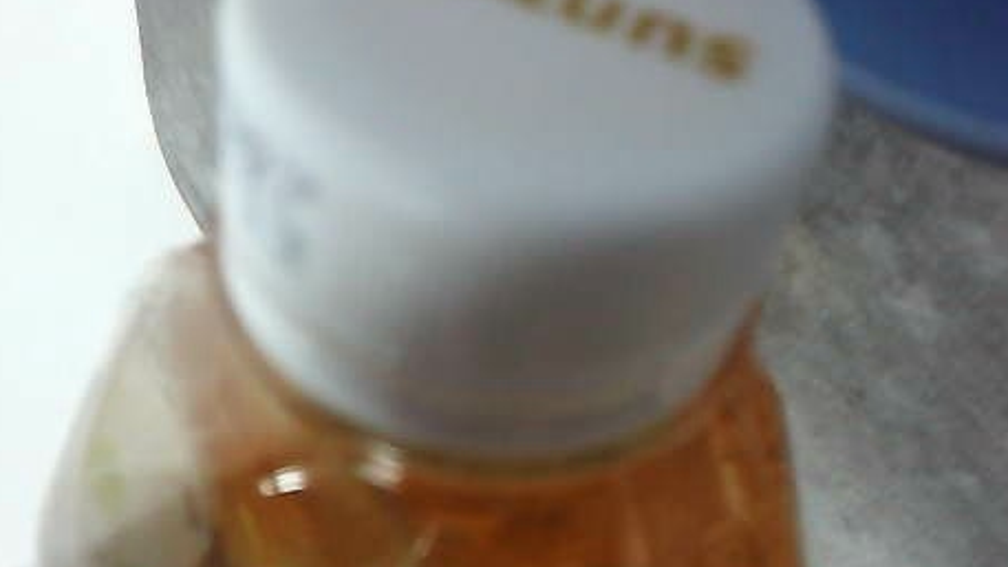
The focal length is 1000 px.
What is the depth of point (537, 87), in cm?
17.8
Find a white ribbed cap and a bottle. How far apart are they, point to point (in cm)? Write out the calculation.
White ribbed cap: at (528, 89), depth: about 17.8 cm
Bottle: at (488, 559), depth: about 15.7 cm
Difference across the image: about 7.7 cm
Depth difference = 17.8 - 15.7 = 2.1 cm
Total distance = sqrt(difference across the image^2 + depth difference^2) = sqrt(7.7^2 + 2.1^2) = 8.0 cm
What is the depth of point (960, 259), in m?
0.20
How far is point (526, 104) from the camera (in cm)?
17.8
